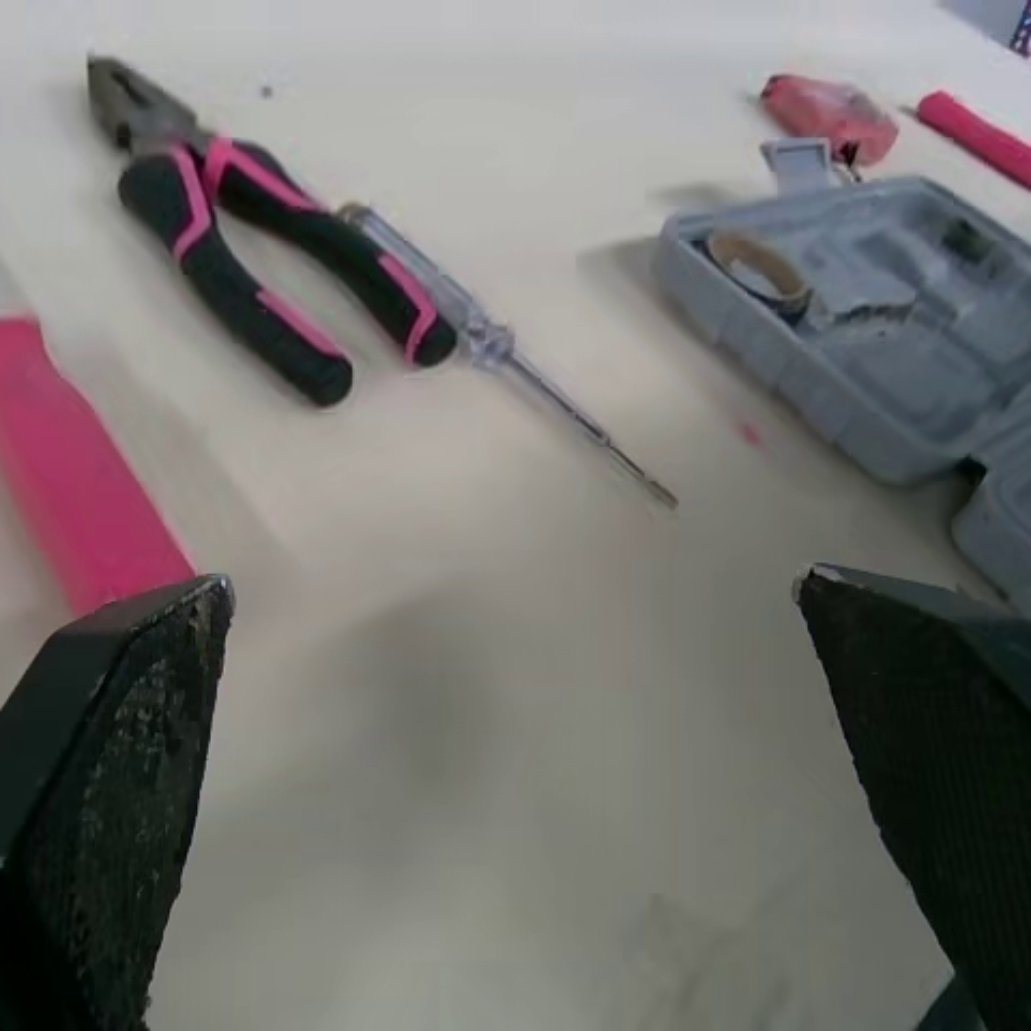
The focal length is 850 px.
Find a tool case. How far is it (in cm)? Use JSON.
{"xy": [941, 349], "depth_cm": 28.9}
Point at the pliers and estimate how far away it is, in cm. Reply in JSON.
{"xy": [187, 172], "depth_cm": 22.8}
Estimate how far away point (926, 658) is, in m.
0.08
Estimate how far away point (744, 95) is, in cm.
44.4
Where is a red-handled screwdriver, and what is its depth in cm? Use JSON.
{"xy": [941, 112], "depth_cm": 49.7}
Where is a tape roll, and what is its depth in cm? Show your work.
Position in the image: (746, 258)
Opposite edges: (712, 234), (808, 306)
Span in the image = √((808 − 712)² + (306 − 234)²) = 120 px
Actual span ≈ 3.9 cm
Depth = focal length × actual span / span in the image = 850 × 3.9 / 120 = 27.6 cm
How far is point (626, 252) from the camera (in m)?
0.29
